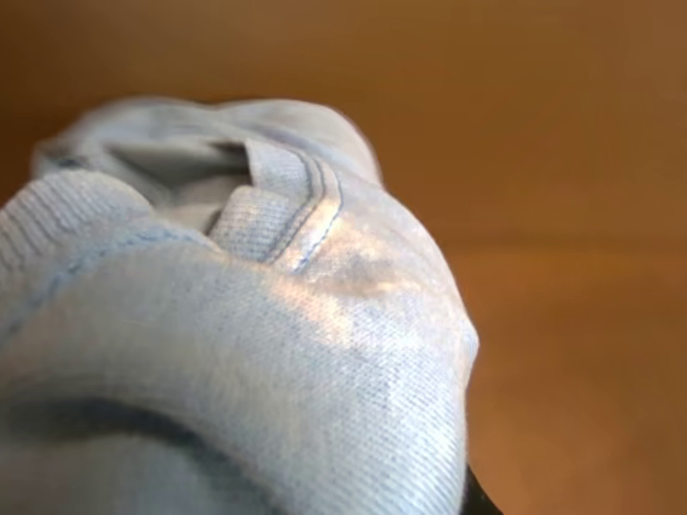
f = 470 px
the point at (556,286) depth (from camera): 0.57 m
the point at (533,445) depth (from camera): 0.45 m
distance from the point at (556,286) to the point at (431,120): 0.35 m
